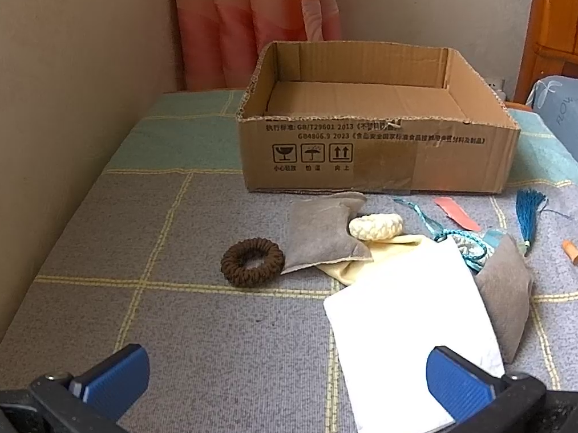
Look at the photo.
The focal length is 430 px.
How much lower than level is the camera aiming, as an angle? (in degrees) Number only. 40
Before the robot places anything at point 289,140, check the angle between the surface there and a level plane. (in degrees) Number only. 88
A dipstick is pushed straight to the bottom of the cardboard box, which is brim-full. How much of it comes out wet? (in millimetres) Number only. 64
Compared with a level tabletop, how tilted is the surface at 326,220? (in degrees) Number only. 21
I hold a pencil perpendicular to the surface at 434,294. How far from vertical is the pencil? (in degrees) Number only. 29
